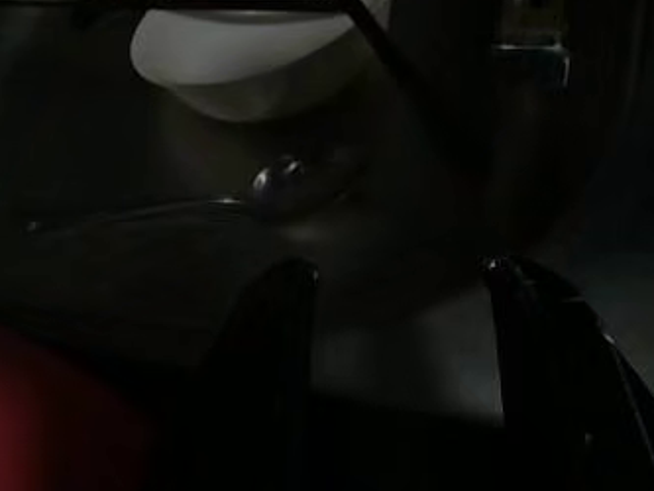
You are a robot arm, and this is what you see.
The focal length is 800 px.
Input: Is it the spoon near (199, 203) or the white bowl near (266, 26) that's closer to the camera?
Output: spoon
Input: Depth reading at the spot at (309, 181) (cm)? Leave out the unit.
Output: 34.5
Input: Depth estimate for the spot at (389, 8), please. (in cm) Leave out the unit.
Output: 37.8
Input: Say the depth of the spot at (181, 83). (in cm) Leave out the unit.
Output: 38.3
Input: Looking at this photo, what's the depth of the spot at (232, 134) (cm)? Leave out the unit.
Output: 38.5
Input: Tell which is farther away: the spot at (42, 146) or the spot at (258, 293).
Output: spot at (42, 146)
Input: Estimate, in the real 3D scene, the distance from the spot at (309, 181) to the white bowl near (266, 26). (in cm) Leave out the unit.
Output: 11.5
